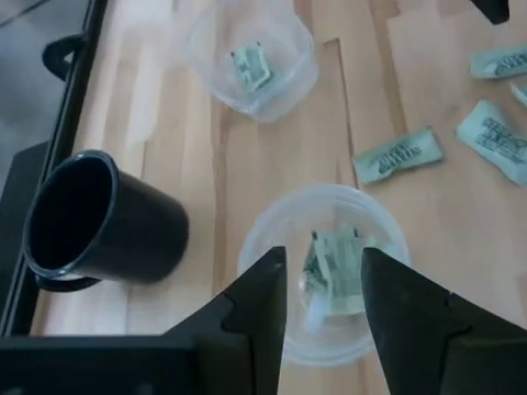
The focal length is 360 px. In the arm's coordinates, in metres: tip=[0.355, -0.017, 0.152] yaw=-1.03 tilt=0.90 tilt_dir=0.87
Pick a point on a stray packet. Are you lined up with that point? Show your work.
Stray packet: at (520, 155)
Where the gripper would land if it went straight down: (395, 327)
Gap right in the picture ≈ 0.096 m
Gap up in the picture ≈ 0.098 m
Picture right, in the arm's axes = (cos(yaw), sin(yaw)) = (cos(-1.03), sin(-1.03)) = (0.515, -0.857)
Picture up, in the arm's axes = (-sin(yaw), cos(yaw)) = (0.857, 0.515)
Move = gap right × picture right + gap up × picture up = 0.096 × (0.515, -0.857) + 0.098 × (0.857, 0.515) = (0.133, -0.032) m
Goal = tip + move = (0.355, -0.017) + (0.133, -0.032) = (0.488, -0.049) m
Distance to move = √(0.133² + (-0.032)²) = 0.137 m
Lined up (within 0.02 m)? 0.137 ≥ 0.02, so no
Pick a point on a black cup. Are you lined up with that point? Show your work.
Black cup: at (105, 225)
Where the gripper would land if it went straight down: (395, 327)
Gap right in the picture ≈ -0.174 m
Gap up in the picture ≈ 0.066 m
Picture right, in the arm's axes = (cos(yaw), sin(yaw)) = (cos(-1.03), sin(-1.03)) = (0.515, -0.857)
Picture up, in the arm's axes = (-sin(yaw), cos(yaw)) = (0.857, 0.515)
Move = gap right × picture right + gap up × picture up = -0.174 × (0.515, -0.857) + 0.066 × (0.857, 0.515) = (-0.033, 0.183) m
Goal = tip + move = (0.355, -0.017) + (-0.033, 0.183) = (0.322, 0.166) m
Distance to move = √((-0.033)² + 0.183²) = 0.186 m
Lined up (within 0.02 m)? 0.186 ≥ 0.02, so no
